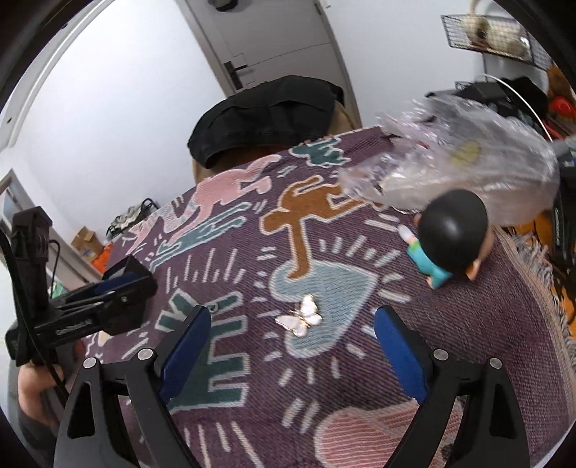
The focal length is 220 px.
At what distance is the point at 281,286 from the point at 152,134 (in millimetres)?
1778

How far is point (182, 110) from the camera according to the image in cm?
125.7

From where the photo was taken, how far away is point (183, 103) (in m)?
1.22

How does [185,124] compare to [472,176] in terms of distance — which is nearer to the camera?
[472,176]

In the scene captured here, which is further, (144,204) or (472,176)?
(144,204)

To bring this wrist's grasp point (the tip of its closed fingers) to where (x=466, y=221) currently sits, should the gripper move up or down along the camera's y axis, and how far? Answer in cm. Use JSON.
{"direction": "up", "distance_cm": 5.4}

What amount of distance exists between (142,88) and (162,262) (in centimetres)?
162.1

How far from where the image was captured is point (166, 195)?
5.636 ft

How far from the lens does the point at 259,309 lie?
0.746 ft

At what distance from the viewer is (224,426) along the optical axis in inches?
5.86

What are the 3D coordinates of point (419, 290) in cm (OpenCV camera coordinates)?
(11.7, 3.9, 17.7)

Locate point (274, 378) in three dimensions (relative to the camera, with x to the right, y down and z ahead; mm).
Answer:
(-15, 115, 171)

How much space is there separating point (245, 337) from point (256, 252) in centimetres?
11.4

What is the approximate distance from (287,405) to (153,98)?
6.127 ft

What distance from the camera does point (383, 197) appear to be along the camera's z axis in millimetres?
206

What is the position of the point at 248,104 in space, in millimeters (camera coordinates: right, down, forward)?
(-128, -433, 559)

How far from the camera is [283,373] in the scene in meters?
0.17

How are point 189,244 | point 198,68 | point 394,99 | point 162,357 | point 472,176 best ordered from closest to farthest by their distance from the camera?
point 162,357 → point 472,176 → point 189,244 → point 394,99 → point 198,68

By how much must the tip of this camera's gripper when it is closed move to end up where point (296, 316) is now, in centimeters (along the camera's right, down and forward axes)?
(0.3, 2.9, 7.4)

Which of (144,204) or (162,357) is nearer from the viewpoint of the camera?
(162,357)

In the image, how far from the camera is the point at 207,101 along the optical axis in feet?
4.13

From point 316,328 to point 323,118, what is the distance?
545 mm

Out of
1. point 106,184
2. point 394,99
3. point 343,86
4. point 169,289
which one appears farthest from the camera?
point 106,184

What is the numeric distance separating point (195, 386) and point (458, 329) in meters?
0.26

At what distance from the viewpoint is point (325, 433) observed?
12.5 cm

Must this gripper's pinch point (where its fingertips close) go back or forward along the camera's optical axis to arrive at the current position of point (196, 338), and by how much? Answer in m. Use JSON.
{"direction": "back", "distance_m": 0.037}

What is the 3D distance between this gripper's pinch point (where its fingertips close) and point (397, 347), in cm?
6.6
